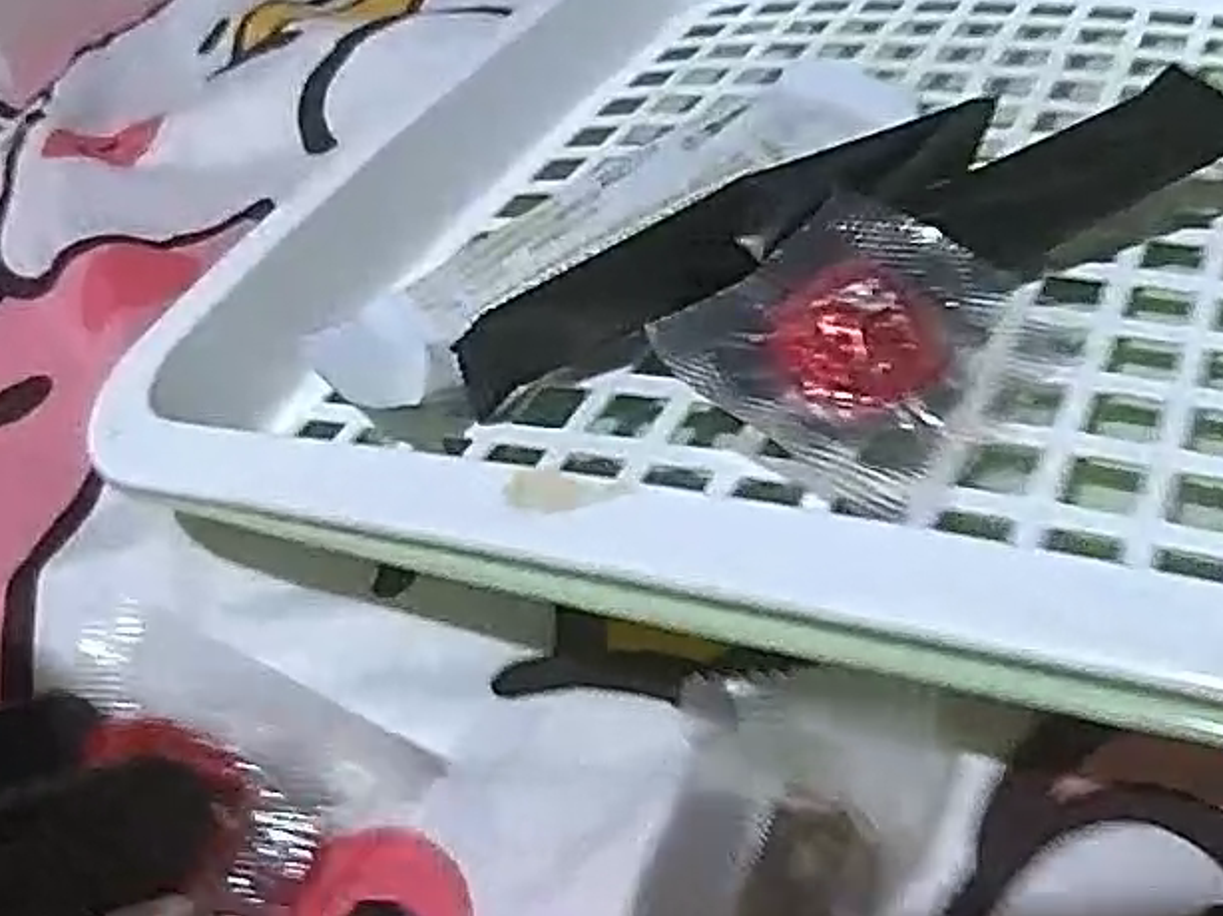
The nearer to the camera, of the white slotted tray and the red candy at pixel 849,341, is the red candy.
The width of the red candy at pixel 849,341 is 25 millimeters.
